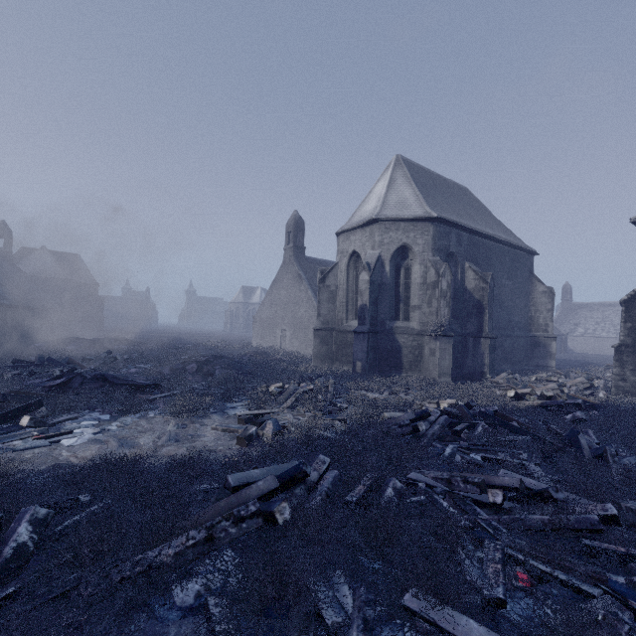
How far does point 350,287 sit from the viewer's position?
16.7m

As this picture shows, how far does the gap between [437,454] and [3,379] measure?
12.2 meters

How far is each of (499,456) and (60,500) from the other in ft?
22.5

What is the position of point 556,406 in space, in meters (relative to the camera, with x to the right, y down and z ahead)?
(6.92, 2.58, 9.21)

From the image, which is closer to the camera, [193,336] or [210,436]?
[210,436]

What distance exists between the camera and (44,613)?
2449mm

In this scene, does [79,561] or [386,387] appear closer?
[79,561]

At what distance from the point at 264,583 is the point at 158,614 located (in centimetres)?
91

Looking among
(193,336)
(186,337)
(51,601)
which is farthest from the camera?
(193,336)

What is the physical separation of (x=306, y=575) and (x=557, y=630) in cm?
188

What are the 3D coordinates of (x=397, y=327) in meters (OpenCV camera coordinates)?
(3.70, 0.44, 14.90)

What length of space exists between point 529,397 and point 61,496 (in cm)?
1176

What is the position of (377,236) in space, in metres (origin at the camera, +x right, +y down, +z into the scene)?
(2.79, -3.87, 15.02)

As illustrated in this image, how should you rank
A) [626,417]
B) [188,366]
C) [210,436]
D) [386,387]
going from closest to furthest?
1. [210,436]
2. [626,417]
3. [386,387]
4. [188,366]

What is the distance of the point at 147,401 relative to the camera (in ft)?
27.6

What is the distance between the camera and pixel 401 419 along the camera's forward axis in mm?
7020

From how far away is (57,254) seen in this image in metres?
49.2

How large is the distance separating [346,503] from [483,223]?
18878 mm

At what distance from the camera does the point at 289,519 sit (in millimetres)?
3367

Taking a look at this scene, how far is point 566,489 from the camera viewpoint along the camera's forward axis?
4578 mm

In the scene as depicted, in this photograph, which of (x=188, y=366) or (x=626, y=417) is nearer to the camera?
(x=626, y=417)

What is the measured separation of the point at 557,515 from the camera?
11.7 feet

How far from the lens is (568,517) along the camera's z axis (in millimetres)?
3637
